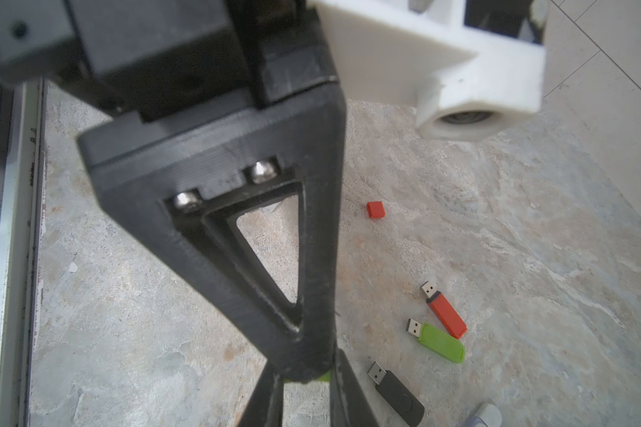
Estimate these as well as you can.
**Question:** If you push the red usb drive at (437,302) sideways from its left side, as seen from the camera, does it move away from the gripper or toward the gripper?
**Answer:** away from the gripper

**Question:** Counting everything to the gripper's left as seen by the camera, is the red usb drive at (437,302) one of the things counted?
**Answer:** no

**Question:** Which side edge, left or right, would the slim green usb drive at (432,338) leave the frame through if it took the shortest horizontal path out?
**Answer:** right

